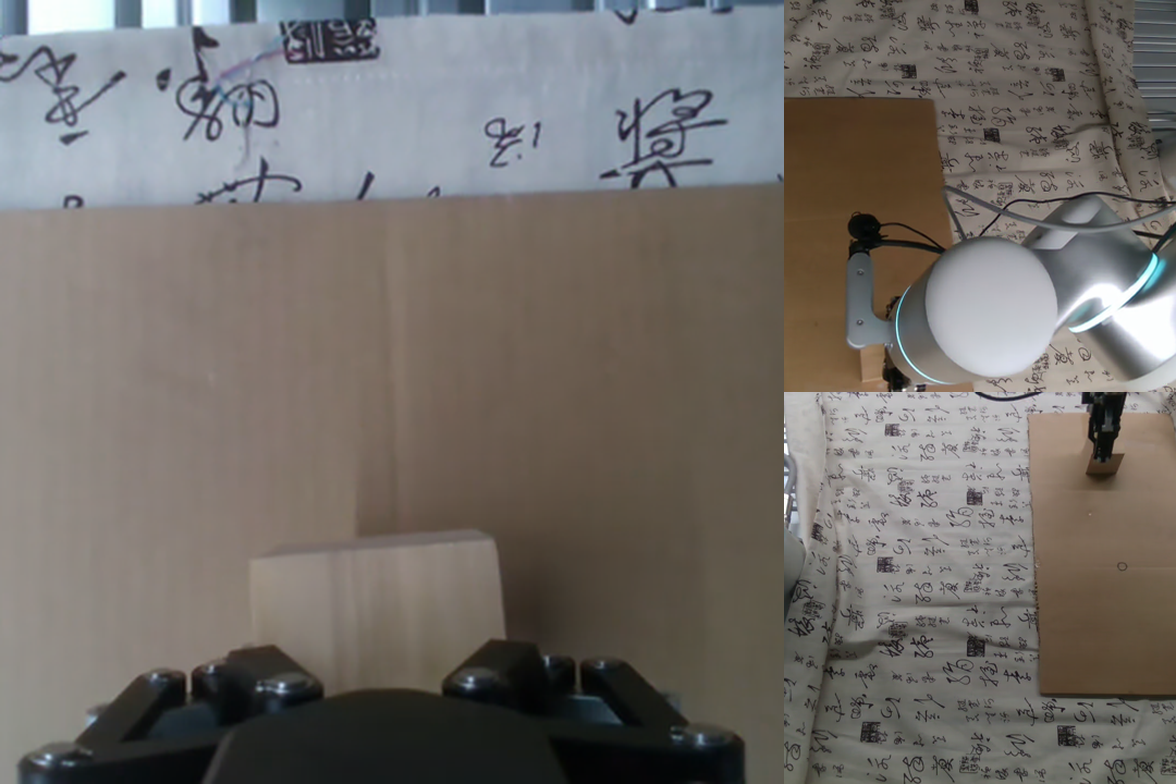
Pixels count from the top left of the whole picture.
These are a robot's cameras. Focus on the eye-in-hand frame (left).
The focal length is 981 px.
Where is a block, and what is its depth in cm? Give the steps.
Location: (375, 593)
Edge pixels: (252, 623), (501, 605)
Apparent size = √((501 - 252)² + (623 - 605)²) = 250 px
True size ≈ 4.8 cm
Depth = focal length × true size / apparent size = 981 × 4.8 / 250 = 18.8 cm
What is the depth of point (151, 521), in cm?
31.4
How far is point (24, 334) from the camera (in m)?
0.321
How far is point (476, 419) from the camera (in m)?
0.318
